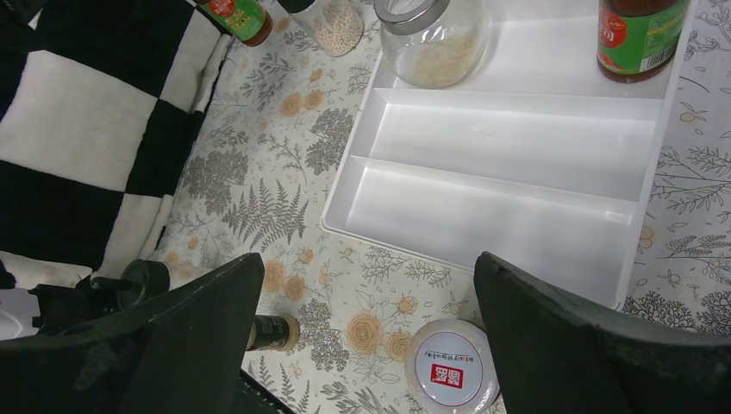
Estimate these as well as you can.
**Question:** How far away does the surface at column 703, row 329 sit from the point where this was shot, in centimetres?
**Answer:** 25.0cm

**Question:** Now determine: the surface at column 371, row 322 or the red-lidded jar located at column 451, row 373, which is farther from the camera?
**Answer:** the surface at column 371, row 322

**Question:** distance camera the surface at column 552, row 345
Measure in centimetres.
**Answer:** 8.5cm

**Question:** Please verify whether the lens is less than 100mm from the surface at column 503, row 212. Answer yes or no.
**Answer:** no

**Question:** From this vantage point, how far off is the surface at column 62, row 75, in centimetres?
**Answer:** 48.0cm

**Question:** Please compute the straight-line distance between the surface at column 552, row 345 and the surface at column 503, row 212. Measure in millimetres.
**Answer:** 266mm

